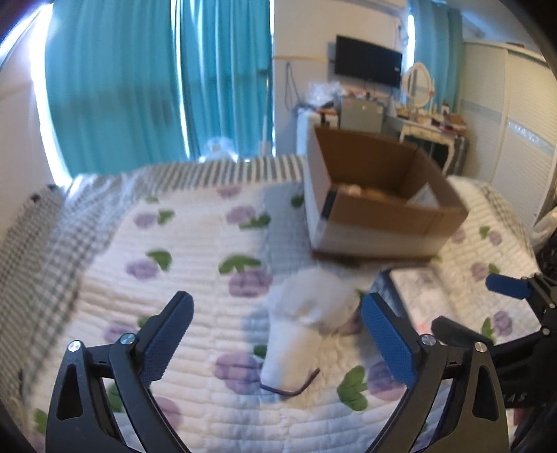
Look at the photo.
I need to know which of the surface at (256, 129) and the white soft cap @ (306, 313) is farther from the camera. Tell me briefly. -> My answer is the surface at (256, 129).
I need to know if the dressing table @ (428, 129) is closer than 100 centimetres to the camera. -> No
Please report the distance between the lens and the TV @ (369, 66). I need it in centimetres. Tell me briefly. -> The TV @ (369, 66) sits about 141.0 centimetres away.
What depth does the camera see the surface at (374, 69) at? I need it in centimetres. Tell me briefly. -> 142.4 centimetres, roughly.
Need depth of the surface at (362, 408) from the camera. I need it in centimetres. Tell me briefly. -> Maybe 13.2 centimetres.
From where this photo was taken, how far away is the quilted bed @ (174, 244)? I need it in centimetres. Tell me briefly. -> Roughly 27.8 centimetres from the viewpoint.
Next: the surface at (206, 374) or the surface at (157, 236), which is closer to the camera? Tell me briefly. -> The surface at (206, 374).
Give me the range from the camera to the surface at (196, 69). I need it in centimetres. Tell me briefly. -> It's about 148.0 centimetres away.
